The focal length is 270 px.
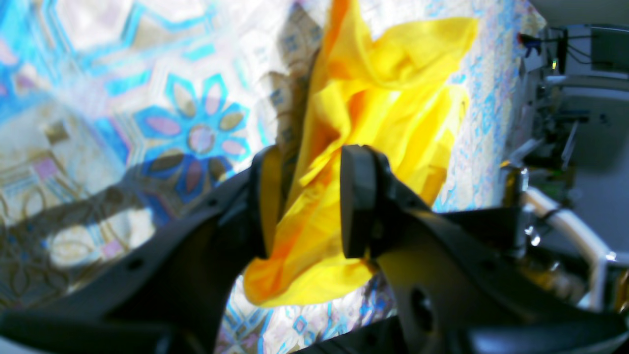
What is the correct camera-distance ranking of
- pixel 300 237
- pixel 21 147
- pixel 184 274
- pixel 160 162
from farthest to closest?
pixel 300 237
pixel 160 162
pixel 21 147
pixel 184 274

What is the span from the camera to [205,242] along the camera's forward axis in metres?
0.074

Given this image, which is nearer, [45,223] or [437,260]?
[437,260]

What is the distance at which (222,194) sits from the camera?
0.089 meters

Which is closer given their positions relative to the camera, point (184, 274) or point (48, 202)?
point (184, 274)

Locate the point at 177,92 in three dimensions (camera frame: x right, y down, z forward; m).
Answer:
(-0.071, -0.044, 0.133)

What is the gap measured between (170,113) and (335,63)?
9.9 centimetres

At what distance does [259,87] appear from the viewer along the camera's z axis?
0.546 ft

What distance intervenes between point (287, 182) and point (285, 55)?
0.086m

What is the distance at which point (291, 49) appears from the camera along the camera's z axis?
180mm

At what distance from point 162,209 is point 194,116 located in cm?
5.1

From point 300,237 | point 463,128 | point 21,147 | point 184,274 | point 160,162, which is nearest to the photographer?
point 184,274

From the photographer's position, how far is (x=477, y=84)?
1.720 feet

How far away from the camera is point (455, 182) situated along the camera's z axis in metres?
0.480

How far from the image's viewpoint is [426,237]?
0.238 feet

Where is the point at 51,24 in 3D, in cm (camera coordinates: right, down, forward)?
(-10.2, -5.9, 9.9)

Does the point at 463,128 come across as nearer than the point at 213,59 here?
No

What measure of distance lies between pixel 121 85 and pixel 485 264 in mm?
150

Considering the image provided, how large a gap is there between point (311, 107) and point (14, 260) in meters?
0.154

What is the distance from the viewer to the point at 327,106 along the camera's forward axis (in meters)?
0.164

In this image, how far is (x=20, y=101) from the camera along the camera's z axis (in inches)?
3.79

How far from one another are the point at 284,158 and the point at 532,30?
43.65 inches

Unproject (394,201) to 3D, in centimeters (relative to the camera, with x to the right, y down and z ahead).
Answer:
(2.4, 0.7, 8.6)
